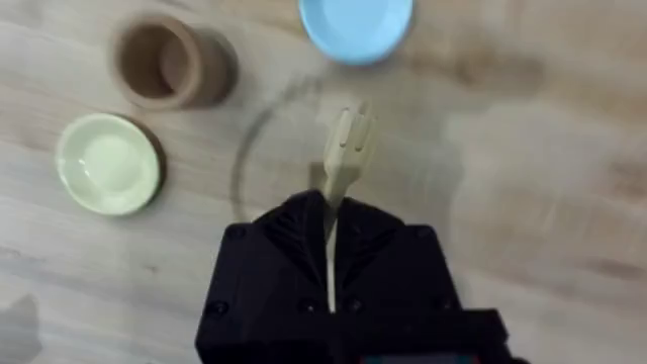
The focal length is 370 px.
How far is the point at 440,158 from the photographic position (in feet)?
0.953

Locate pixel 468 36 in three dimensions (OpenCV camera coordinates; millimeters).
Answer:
(103, -103, 271)

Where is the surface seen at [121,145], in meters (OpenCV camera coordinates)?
(-0.162, -0.025, 0.291)

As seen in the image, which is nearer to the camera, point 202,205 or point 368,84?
point 368,84

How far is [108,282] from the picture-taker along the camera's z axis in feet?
1.044

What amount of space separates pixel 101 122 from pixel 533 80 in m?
0.328

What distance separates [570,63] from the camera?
0.895 ft

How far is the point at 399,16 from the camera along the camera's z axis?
260 millimetres

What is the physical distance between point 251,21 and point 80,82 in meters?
0.142

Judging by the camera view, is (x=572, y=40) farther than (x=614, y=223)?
No

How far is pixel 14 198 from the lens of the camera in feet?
1.005

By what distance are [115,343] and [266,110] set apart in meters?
0.248

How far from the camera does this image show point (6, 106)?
29.1 centimetres

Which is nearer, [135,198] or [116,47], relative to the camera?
[116,47]

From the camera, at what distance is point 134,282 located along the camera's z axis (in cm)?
31.8

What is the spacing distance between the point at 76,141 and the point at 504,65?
332 millimetres

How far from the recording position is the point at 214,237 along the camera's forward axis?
308mm
